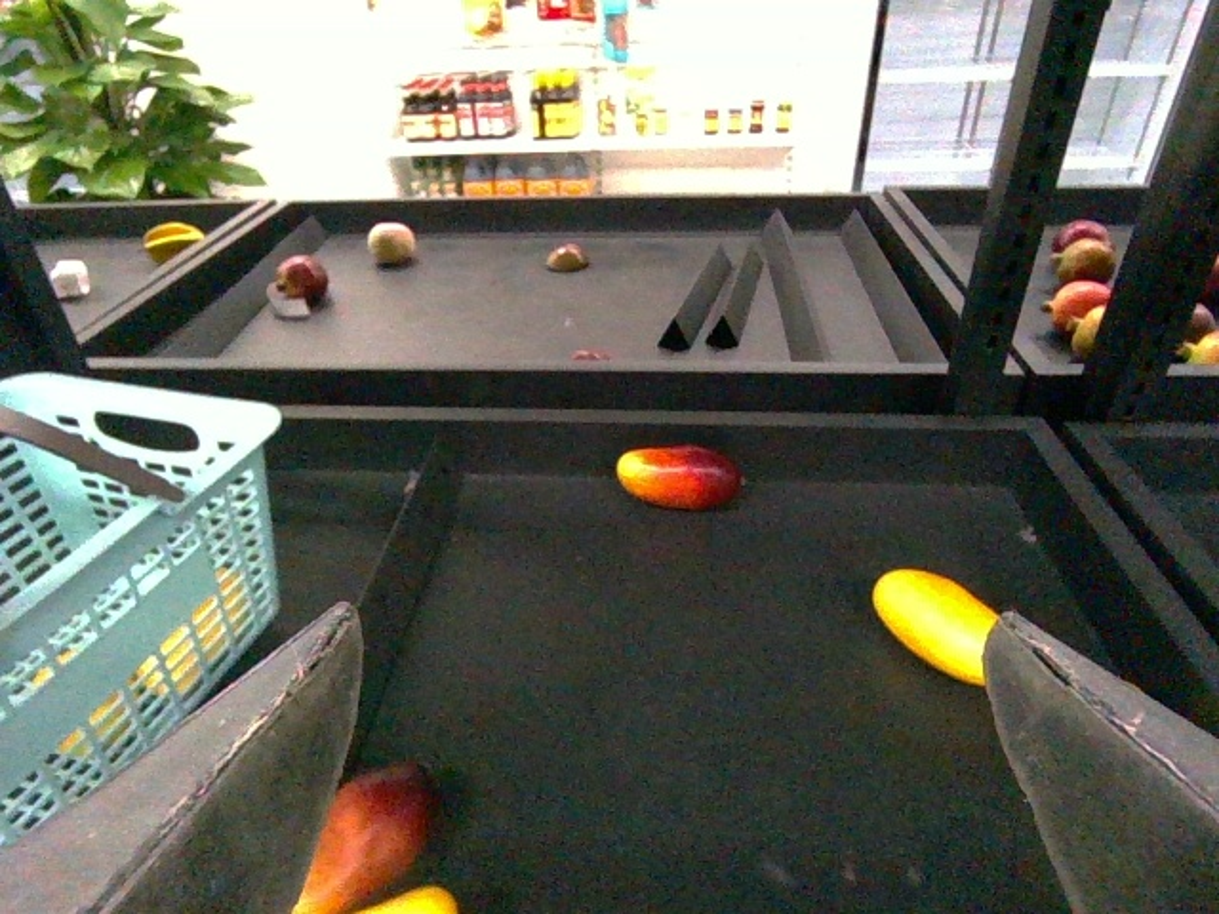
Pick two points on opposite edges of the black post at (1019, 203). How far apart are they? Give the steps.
True size ≈ 5.0 cm
Endpoints: (989, 195), (1046, 210)
Apparent size = √((1046 − 989)² + (210 − 195)²) = 59 px
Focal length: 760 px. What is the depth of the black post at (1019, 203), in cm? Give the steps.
Depth = focal length × true size ÷ apparent size = 760 × 5.0 ÷ 59 = 64.4 cm
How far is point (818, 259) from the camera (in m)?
1.35
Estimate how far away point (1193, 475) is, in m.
0.75
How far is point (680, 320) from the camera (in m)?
1.09
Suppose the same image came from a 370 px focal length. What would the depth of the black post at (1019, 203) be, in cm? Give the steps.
Depth = focal length × true size ÷ apparent size = 370 × 5.0 ÷ 59 = 31.4 cm
